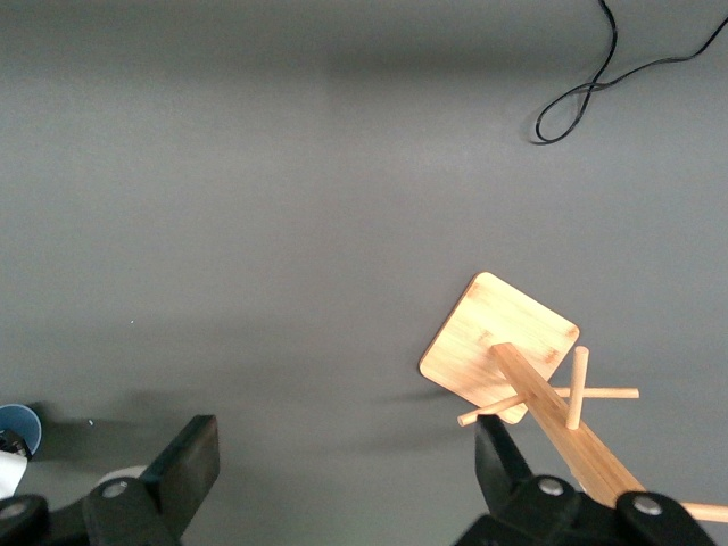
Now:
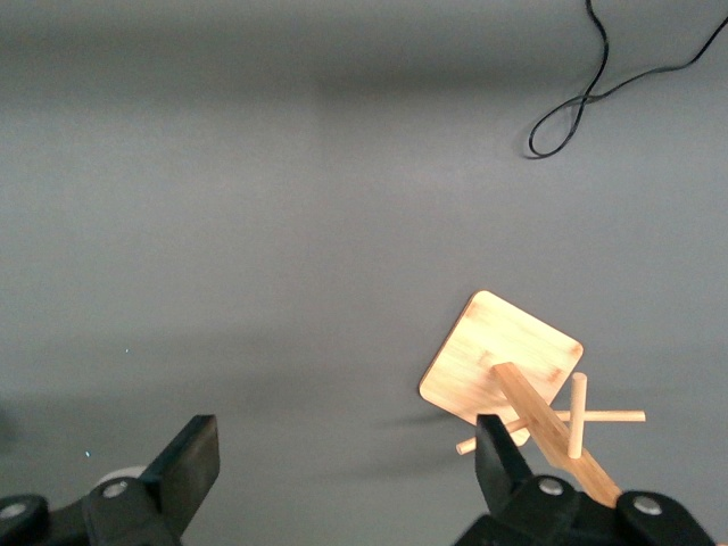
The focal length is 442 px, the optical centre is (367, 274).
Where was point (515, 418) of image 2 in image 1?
[514, 394]
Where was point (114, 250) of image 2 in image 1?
[121, 222]
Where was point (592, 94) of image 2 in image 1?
[599, 82]
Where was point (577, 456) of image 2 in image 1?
[575, 427]
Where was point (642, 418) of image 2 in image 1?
[636, 395]
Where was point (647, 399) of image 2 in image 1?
[641, 381]
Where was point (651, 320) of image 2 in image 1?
[645, 305]
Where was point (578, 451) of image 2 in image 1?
[576, 422]
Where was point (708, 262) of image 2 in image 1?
[702, 250]
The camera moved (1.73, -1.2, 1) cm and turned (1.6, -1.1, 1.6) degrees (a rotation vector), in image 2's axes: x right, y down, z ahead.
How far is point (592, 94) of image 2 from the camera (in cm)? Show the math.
Match in image 1: (599, 82)
Lens distortion: small
Without the rotation = (599, 82) rotated by (-1.6, 1.1, -1.6) degrees = (602, 88)
Parallax in x = 602 - 592 = 10 px
Pixels from centre = 602 - 367 = 235 px
Depth = (focal length * move right - pixels from centre * move ahead) / parallax = (442 * 1.73 - 235 * 1) / 10 = (764.66 - 235) / 10 = 529.66 / 10 = 53.0 cm
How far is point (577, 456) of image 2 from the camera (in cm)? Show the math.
Match in image 1: (575, 427)
Lens distortion: small
Without the rotation = (575, 427) rotated by (-1.6, 1.1, -1.6) degrees = (592, 436)
Parallax in y = 436 - 456 = -20 px
Pixels from centre = 436 - 274 = 162 px
Depth = (focal length * move down - pixels from centre * move ahead) / parallax = (442 * (-1.2) - 162 * 1) / (-20) = (-530.4 - 162) / (-20) = -692.4 / (-20) = 34.6 cm
